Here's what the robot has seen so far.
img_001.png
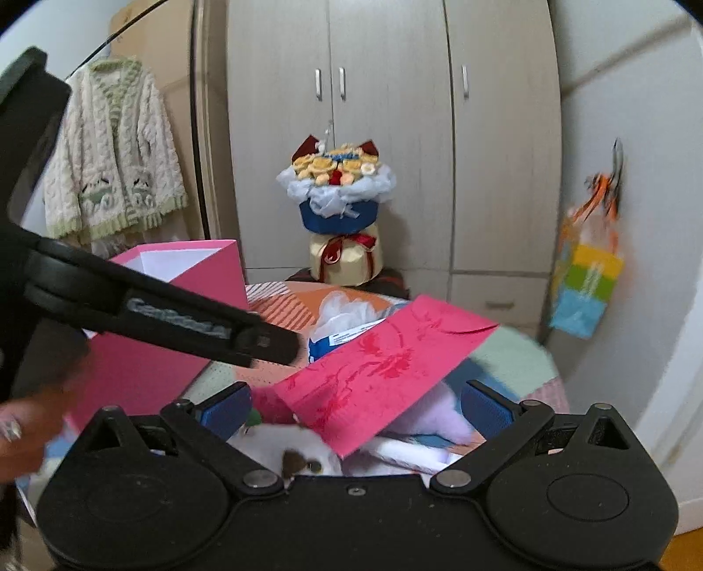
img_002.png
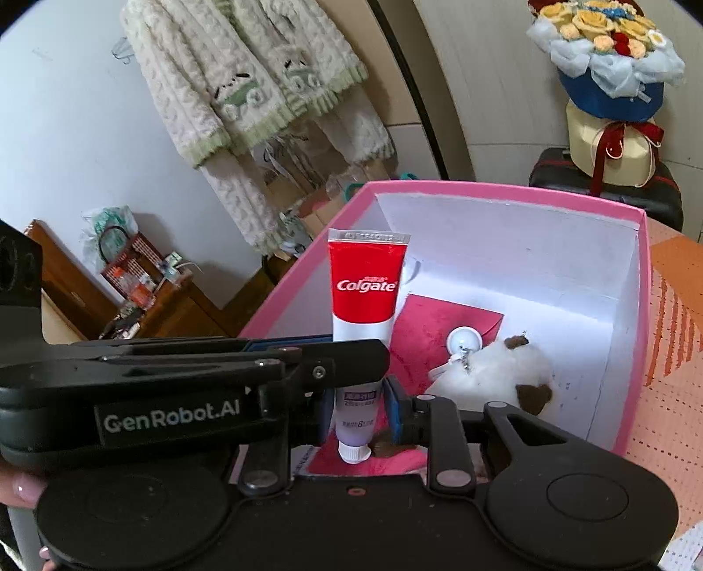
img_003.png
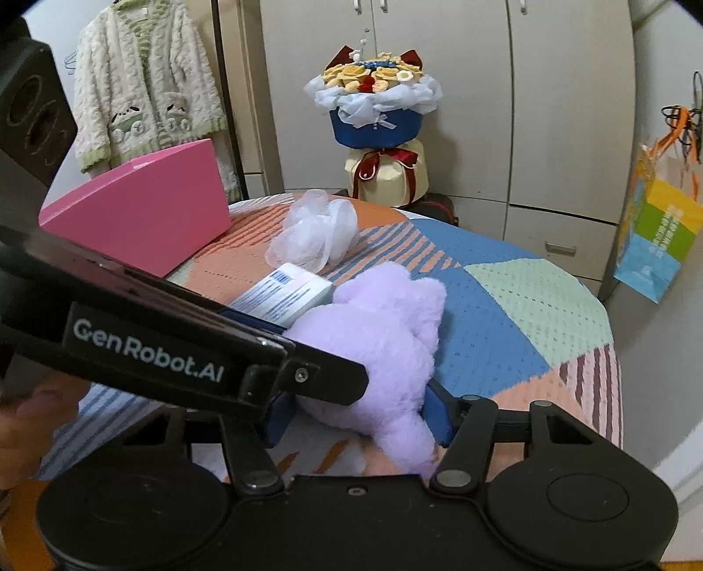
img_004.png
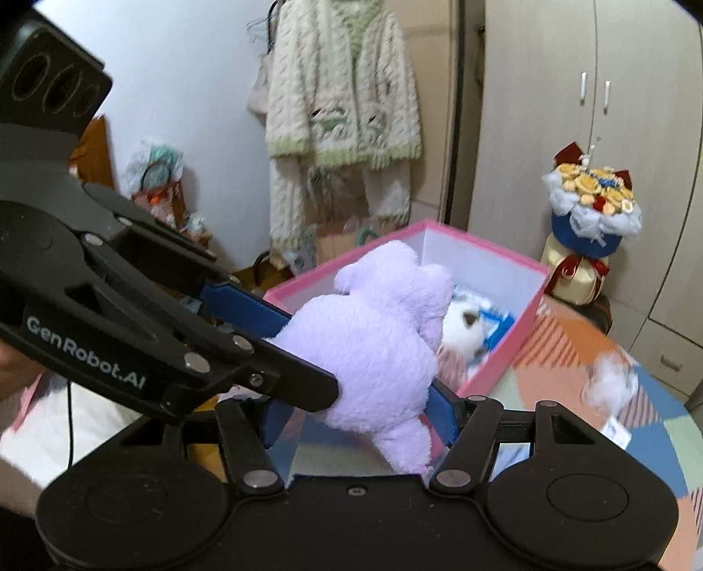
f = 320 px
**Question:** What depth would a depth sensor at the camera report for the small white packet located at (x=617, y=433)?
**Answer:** I'd say 26.0 centimeters.

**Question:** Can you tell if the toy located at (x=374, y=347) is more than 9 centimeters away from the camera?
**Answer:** yep

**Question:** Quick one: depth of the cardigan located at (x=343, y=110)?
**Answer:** Roughly 88.0 centimeters.

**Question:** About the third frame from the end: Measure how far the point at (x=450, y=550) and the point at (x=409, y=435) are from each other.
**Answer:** Around 5.5 centimeters, point to point.

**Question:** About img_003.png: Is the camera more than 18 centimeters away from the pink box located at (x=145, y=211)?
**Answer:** yep

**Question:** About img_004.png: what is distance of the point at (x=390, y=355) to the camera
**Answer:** Depth: 13.1 centimeters.

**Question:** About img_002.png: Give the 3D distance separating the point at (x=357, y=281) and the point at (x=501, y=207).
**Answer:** Somewhere around 12.6 centimeters.

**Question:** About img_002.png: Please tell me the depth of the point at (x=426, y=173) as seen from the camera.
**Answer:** It's roughly 106.3 centimeters from the lens.

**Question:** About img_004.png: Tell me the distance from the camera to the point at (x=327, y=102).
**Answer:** 85.0 centimeters, roughly.

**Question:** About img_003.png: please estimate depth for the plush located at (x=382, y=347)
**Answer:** 13.8 centimeters from the camera.

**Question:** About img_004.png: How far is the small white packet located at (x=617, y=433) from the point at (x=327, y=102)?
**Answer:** Estimated: 104.6 centimeters.

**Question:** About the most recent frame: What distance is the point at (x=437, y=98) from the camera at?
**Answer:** 99.1 centimeters, roughly.

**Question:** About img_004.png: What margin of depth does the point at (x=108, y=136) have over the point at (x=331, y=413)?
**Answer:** Looks like 78.3 centimeters.

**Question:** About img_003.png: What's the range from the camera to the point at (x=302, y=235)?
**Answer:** The camera is 24.5 centimeters from the point at (x=302, y=235).

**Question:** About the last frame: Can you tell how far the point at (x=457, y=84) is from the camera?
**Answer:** Maybe 65.5 centimeters.

